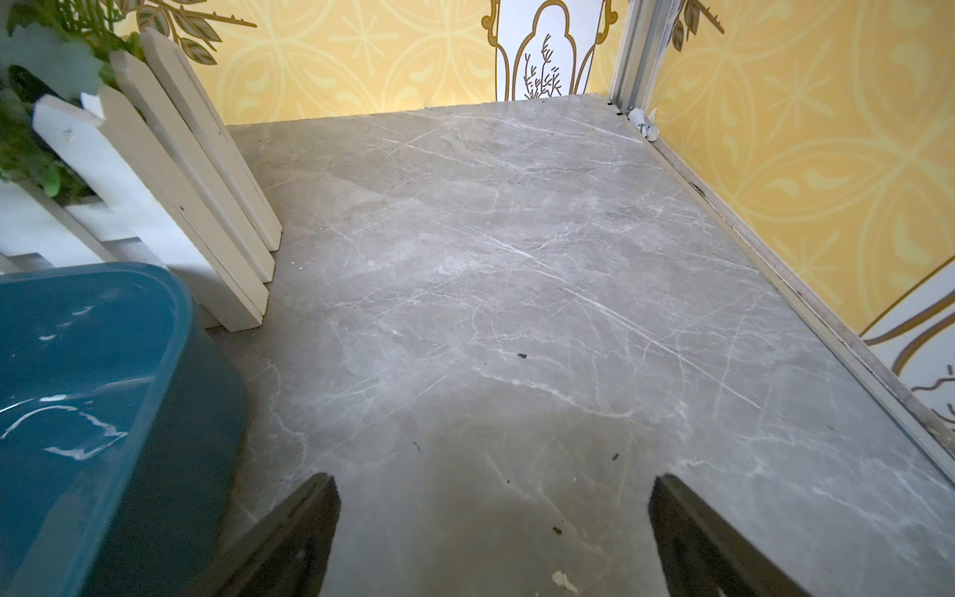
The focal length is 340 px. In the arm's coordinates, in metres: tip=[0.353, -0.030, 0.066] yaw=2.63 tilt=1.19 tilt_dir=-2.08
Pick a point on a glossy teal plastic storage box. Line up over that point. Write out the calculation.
Glossy teal plastic storage box: at (124, 399)
Spot straight below the gripper: (489, 533)
Offset right in the image ~ -0.188 m
Offset up in the image ~ 0.051 m
Image right, in the arm's axes = (cos(yaw), sin(yaw)) = (cos(2.63), sin(2.63)) = (-0.872, 0.490)
Image up, in the arm's axes = (-sin(yaw), cos(yaw)) = (-0.490, -0.872)
Move = offset right * image right + offset up * image up = -0.188 * (-0.872, 0.490) + 0.051 * (-0.490, -0.872) = (0.139, -0.137) m
Target = tip + move = (0.353, -0.030) + (0.139, -0.137) = (0.492, -0.167) m
Length of the move = sqrt(0.139**2 + (-0.137)**2) = 0.195 m
Lined up to begin with (within 0.02 m)? 0.195 >= 0.02, so no
